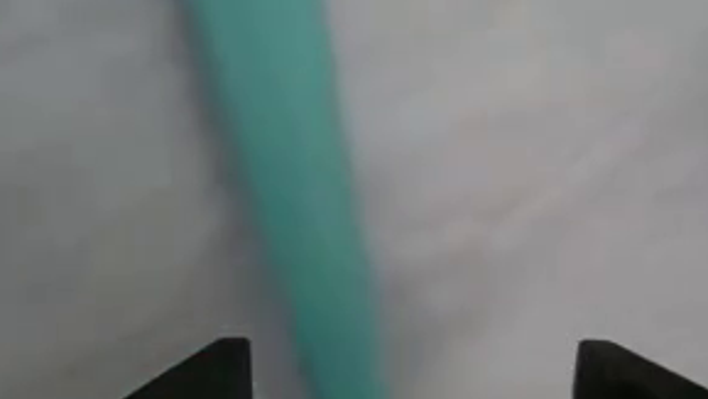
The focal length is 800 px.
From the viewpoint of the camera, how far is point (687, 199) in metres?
0.143

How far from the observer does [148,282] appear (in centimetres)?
10.7

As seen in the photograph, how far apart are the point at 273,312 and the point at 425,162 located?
0.033m

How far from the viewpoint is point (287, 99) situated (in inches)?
4.39

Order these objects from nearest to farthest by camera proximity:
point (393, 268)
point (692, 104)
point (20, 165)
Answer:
point (20, 165), point (393, 268), point (692, 104)

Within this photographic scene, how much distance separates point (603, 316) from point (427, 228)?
0.038 m

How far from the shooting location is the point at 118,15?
10.5cm

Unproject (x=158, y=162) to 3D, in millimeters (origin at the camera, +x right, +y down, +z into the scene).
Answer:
(-27, -5, 108)

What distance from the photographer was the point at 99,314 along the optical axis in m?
0.105

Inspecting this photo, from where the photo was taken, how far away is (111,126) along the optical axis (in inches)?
4.14

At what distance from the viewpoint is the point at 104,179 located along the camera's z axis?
105 millimetres

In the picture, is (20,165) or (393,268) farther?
(393,268)

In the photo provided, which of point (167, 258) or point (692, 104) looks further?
point (692, 104)

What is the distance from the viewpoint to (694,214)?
14.4 cm

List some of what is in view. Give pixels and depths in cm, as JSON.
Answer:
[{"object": "teal-handled spoon", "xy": [273, 138], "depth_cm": 11.1}]

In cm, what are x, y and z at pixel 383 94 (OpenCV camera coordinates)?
(0.4, -1.6, 12.0)

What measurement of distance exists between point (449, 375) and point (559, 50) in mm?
56

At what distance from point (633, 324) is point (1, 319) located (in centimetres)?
10.3
